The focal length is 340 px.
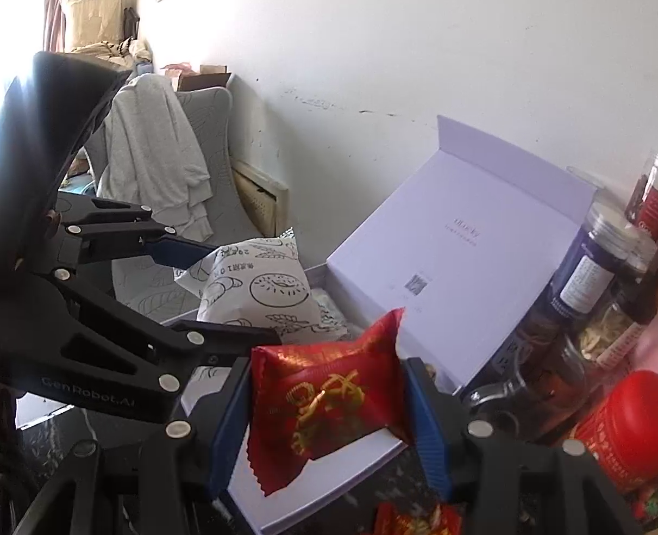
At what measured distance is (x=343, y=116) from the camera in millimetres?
664

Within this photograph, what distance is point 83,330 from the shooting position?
8.7 cm

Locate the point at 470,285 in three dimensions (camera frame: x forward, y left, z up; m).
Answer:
(0.325, -0.147, -0.018)

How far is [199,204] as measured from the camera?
87.5 cm

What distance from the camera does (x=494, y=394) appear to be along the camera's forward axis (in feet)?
0.81

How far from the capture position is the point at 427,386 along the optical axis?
0.308 ft

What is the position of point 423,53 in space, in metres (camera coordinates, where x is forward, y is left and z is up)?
(0.470, -0.161, 0.366)

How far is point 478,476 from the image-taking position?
5.8 centimetres

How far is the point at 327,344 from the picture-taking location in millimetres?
117

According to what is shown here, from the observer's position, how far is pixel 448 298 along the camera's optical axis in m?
0.33

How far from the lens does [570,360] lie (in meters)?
0.27

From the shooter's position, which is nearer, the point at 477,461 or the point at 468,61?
the point at 477,461

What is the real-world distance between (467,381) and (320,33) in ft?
2.40

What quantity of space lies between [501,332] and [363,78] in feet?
1.76

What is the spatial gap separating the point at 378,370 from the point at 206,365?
0.07 metres

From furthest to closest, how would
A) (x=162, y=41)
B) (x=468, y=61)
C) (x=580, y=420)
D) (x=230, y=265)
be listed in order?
(x=162, y=41) → (x=468, y=61) → (x=580, y=420) → (x=230, y=265)

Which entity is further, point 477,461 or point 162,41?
point 162,41

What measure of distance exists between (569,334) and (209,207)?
2.949 ft

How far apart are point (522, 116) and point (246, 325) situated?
1.534ft

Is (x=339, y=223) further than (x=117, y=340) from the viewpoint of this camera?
Yes

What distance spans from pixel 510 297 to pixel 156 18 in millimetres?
2307

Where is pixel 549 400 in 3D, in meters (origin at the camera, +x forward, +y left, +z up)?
(0.276, -0.234, -0.139)

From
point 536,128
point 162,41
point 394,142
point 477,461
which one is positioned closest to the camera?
point 477,461
